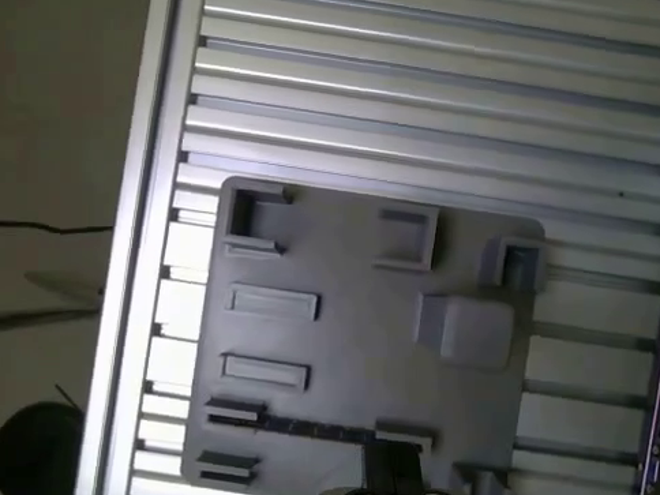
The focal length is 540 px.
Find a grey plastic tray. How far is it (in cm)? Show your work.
Pixel: (368, 318)
Opposite edges: (202, 329), (522, 374)
Apparent size = sqrt((522 - 202)^2 + (374 - 329)^2) = 323 px
True size: about 21.4 cm
Depth = focal length * true size / apparent size = 540 * 21.4 / 323 = 35.8 cm
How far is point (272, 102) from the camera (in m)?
0.364
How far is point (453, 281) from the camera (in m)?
0.356
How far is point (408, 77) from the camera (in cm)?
36.3
